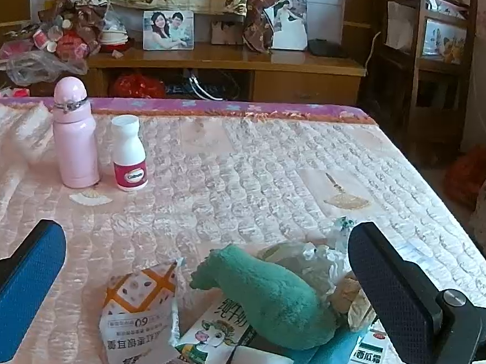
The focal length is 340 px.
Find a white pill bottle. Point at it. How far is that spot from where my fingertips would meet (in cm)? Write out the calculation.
Where the fingertips would meet: pixel (206, 221), depth ≈ 13.1 cm
White pill bottle: pixel (128, 153), depth ≈ 47.9 cm
Forward = object depth - fingertip depth = 47.9 - 13.1 = 34.8 cm
Right of the fingertips ≈ -11.2 cm
Down from the fingertips ≈ -0.5 cm
Distance = √(forward² + right² + down²) = √(34.8² + (-11.2)² + (-0.5)²) = 36.6 cm
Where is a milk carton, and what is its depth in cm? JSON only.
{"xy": [211, 340], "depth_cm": 24.1}
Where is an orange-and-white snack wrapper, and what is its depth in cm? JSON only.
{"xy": [140, 315], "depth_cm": 27.7}
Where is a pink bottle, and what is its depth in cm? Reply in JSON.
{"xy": [73, 133], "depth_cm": 46.2}
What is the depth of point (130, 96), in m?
1.579
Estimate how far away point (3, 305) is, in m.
0.064
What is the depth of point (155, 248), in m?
0.394
